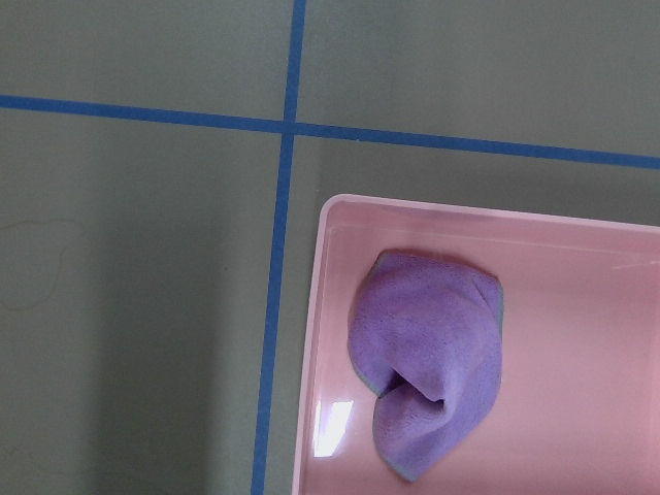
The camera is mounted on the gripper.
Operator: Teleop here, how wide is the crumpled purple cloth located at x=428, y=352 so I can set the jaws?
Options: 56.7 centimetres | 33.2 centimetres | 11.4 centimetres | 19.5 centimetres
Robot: 11.4 centimetres
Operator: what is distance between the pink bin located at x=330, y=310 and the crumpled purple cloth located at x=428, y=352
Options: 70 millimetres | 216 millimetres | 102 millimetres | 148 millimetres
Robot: 102 millimetres
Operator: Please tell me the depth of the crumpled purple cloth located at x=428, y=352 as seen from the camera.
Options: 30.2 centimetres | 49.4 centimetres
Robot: 30.2 centimetres
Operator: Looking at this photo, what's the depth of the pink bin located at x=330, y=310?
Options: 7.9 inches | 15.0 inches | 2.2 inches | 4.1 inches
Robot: 15.0 inches
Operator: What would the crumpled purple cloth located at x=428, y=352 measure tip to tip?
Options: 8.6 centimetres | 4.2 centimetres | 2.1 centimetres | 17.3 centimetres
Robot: 17.3 centimetres
